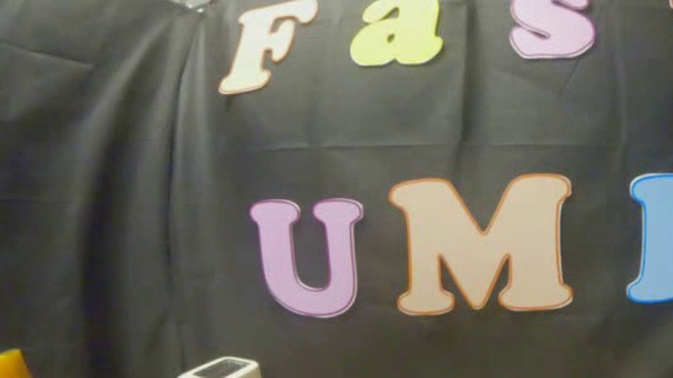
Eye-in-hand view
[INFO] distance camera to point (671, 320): 24.0 inches.
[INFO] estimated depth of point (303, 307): 36.4 inches.
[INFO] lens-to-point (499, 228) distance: 30.9 inches.
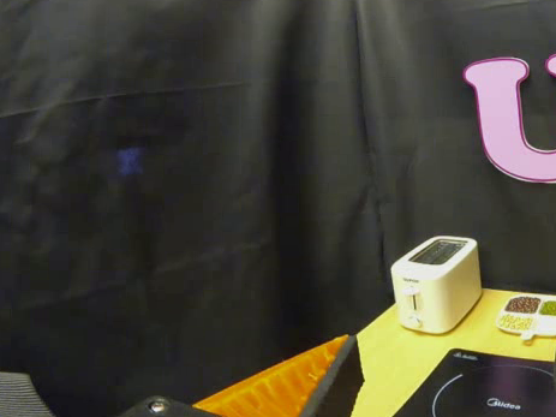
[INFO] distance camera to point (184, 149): 30.1 inches.
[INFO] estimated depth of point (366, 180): 35.4 inches.
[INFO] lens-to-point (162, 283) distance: 30.1 inches.
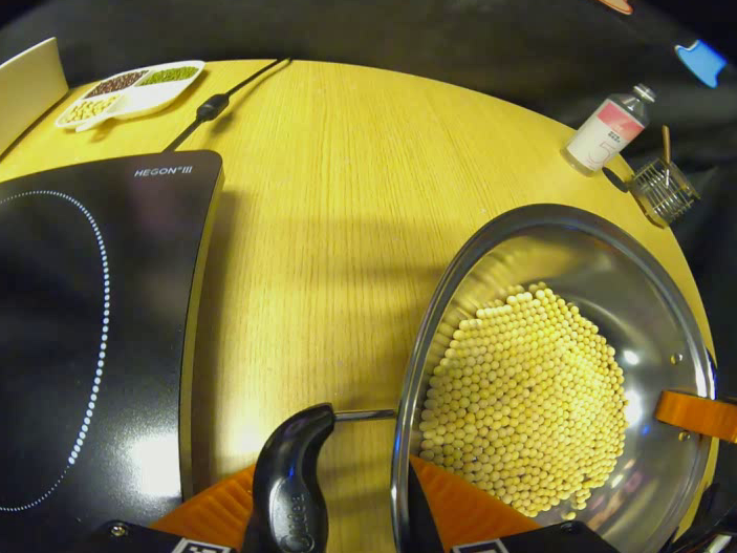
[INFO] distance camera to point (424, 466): 4.5 inches.
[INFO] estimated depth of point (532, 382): 7.0 inches.
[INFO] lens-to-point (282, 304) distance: 7.0 inches.
